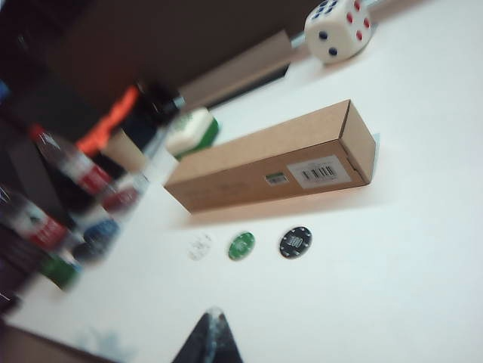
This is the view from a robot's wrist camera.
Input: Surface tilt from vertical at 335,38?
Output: 1 degree
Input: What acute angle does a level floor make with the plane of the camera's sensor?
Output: 61 degrees
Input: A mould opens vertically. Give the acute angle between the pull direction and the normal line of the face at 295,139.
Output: 0 degrees
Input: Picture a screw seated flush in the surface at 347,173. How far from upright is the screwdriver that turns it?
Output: 88 degrees
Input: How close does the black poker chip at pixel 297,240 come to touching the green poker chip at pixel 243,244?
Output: 4.0 cm
